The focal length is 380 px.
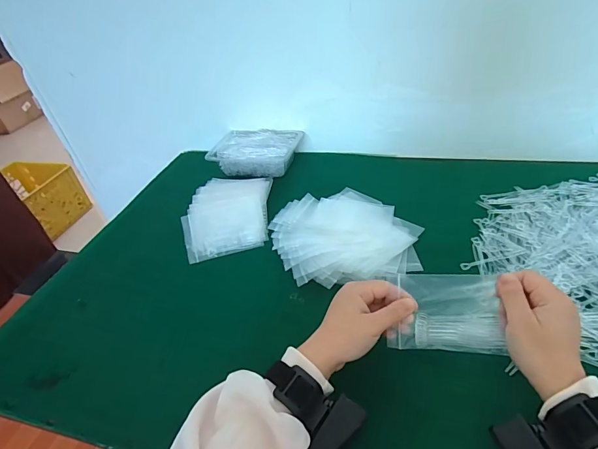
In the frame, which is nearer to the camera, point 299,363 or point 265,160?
point 299,363

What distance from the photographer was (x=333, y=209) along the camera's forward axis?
24.45 inches

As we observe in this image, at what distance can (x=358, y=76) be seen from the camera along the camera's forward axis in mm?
783

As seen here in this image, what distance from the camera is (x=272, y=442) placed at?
314 mm

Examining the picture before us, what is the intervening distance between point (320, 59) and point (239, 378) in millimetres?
697

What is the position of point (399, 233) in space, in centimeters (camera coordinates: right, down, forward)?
(15.0, 1.4, 55.9)

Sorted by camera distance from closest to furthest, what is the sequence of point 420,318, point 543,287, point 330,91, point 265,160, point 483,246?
point 543,287 < point 420,318 < point 483,246 < point 265,160 < point 330,91

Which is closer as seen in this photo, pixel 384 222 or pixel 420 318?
pixel 420 318

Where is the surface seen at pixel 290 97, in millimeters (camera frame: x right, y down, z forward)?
(-18, -279, 826)

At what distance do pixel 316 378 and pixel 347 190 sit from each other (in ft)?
1.274

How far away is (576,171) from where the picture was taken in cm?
63.0

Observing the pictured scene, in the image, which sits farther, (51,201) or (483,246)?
(51,201)

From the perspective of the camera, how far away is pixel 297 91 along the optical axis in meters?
0.827

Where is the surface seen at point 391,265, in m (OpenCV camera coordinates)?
(0.125, 0.055, 0.507)

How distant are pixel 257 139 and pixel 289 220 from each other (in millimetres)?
247

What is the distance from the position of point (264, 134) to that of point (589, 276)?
59.6 centimetres

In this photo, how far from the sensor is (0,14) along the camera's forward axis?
0.783 metres

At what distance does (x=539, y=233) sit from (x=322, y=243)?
0.992 feet

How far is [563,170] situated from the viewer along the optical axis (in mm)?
634

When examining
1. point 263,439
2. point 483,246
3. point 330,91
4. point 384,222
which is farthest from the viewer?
point 330,91

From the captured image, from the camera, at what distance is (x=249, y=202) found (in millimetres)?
625

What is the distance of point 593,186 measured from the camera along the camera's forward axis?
0.590 meters

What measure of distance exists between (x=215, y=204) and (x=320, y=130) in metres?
0.292
